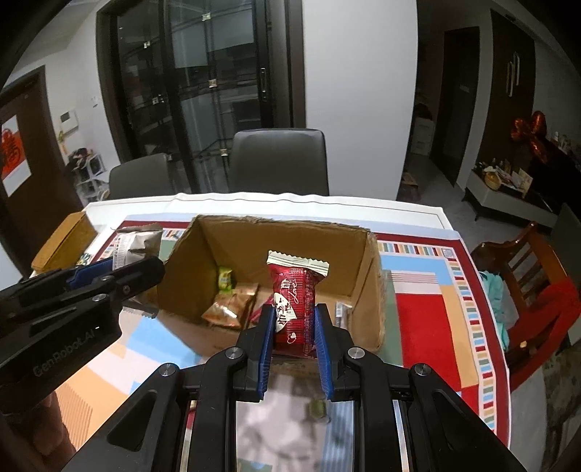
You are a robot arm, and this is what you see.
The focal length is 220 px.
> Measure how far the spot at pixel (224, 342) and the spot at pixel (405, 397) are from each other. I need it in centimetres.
17.8 centimetres
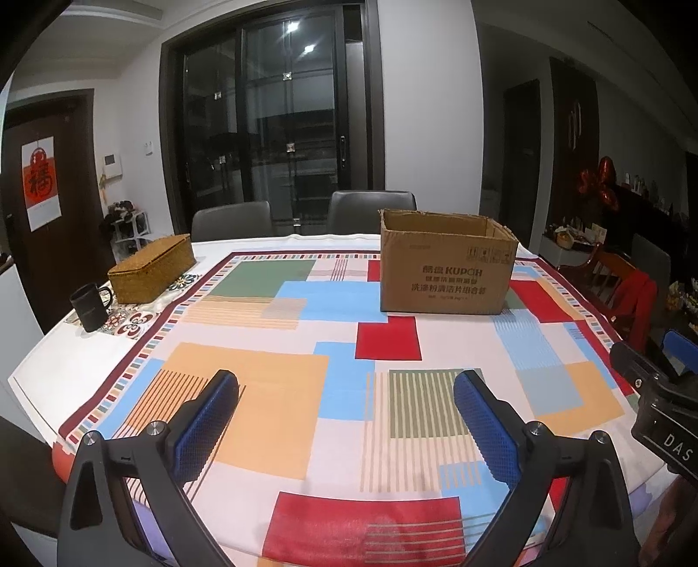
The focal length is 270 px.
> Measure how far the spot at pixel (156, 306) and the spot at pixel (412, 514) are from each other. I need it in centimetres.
64.1 centimetres
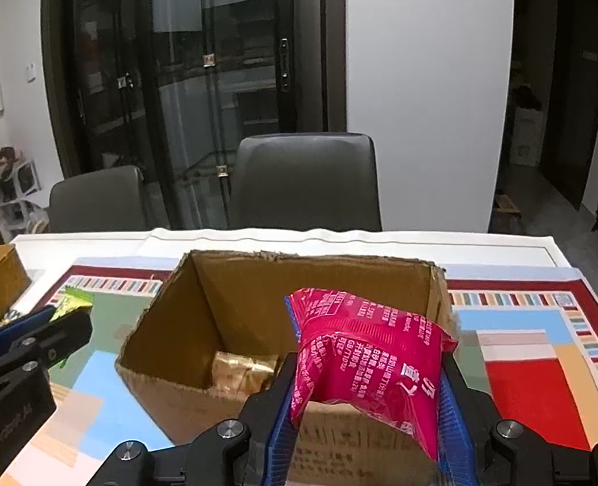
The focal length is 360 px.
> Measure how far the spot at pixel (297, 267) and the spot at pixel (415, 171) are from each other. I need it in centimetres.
112.9 centimetres
